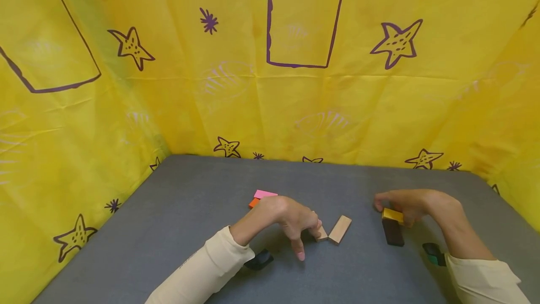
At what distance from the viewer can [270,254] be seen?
0.354 metres

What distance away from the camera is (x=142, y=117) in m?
0.616

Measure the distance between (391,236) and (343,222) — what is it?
0.103m

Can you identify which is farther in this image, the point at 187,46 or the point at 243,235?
the point at 187,46

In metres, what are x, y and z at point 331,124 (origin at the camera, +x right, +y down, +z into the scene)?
(0.167, -0.087, 0.566)

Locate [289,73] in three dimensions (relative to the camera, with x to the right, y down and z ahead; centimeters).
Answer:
(4.1, -20.8, 47.4)

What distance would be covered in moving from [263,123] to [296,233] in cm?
36.1

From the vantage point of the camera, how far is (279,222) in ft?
1.074

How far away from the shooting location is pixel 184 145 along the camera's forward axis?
69.7cm

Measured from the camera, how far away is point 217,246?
31.2 centimetres

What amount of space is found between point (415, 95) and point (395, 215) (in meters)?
0.337

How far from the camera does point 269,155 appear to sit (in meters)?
0.678

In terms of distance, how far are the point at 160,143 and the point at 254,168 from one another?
35.9cm

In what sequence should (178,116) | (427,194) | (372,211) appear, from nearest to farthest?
(427,194), (372,211), (178,116)

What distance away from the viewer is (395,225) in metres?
0.452

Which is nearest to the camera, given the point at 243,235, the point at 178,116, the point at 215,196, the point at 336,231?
the point at 243,235

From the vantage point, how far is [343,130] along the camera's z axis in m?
0.580

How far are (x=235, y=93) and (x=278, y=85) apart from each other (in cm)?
12.5

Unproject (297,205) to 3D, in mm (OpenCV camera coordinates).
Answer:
(43, 108, 349)

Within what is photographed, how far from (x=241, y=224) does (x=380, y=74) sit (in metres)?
0.487

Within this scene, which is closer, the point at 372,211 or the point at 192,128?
the point at 372,211

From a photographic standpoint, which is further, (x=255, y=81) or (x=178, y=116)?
(x=178, y=116)

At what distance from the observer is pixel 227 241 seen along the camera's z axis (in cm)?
31.3
